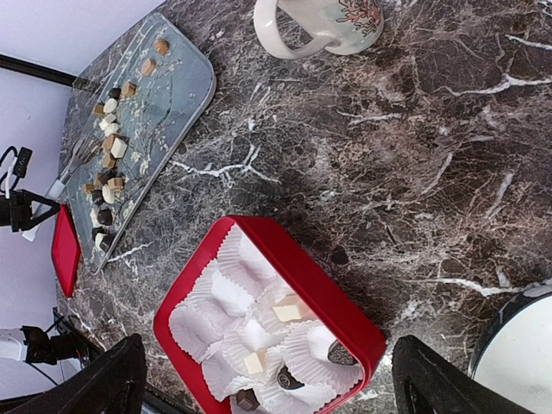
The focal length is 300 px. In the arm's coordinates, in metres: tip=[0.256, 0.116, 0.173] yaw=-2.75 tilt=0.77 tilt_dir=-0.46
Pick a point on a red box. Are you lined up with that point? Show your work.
Red box: pixel (297, 269)
Going straight down, the gripper lands at: (375, 285)
Offset right in the image ≈ -0.055 m
Offset up in the image ≈ 0.017 m
Image right, in the arm's axes = (cos(yaw), sin(yaw)) = (cos(-2.75), sin(-2.75)) = (-0.924, -0.382)
Image up, in the arm's axes = (-sin(yaw), cos(yaw)) = (0.382, -0.924)
Move = offset right × image right + offset up × image up = -0.055 × (-0.924, -0.382) + 0.017 × (0.382, -0.924) = (0.057, 0.005) m
New position = tip + move = (0.256, 0.116) + (0.057, 0.005) = (0.313, 0.121) m
Length of the move = √(0.057² + 0.005²) = 0.057 m
Lined up (within 0.02 m)? 0.057 ≥ 0.02, so no
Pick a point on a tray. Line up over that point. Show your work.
Tray: pixel (156, 118)
Going straight down, the gripper lands at: (375, 285)
Offset right in the image ≈ -0.300 m
Offset up in the image ≈ 0.218 m
Image right, in the arm's axes = (cos(yaw), sin(yaw)) = (cos(-2.75), sin(-2.75)) = (-0.924, -0.382)
Image up, in the arm's axes = (-sin(yaw), cos(yaw)) = (0.382, -0.924)
Move = offset right × image right + offset up × image up = -0.300 × (-0.924, -0.382) + 0.218 × (0.382, -0.924) = (0.360, -0.087) m
New position = tip + move = (0.256, 0.116) + (0.360, -0.087) = (0.616, 0.029) m
Length of the move = √(0.360² + (-0.087)²) = 0.370 m
Lined up to begin with (within 0.02 m)? 0.370 ≥ 0.02, so no
